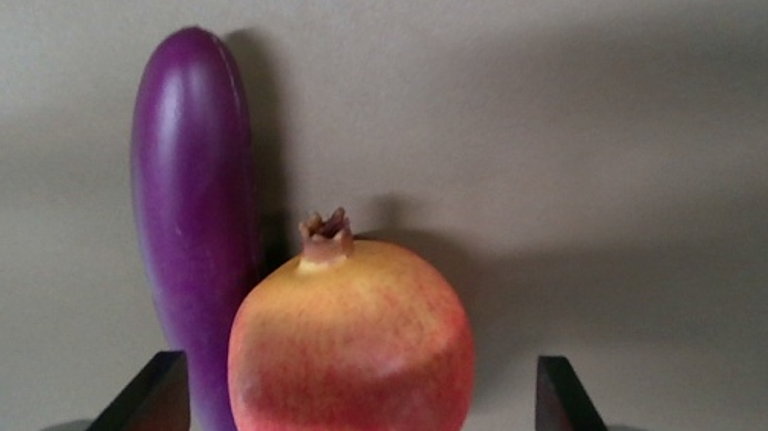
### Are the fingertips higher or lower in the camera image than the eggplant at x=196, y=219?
lower

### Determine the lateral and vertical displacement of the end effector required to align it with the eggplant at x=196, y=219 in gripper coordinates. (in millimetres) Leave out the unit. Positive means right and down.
[-56, -36]

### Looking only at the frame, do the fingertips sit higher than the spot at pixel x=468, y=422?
yes

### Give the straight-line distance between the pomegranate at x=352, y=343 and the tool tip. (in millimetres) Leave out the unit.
13

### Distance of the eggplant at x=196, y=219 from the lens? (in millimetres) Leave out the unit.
188

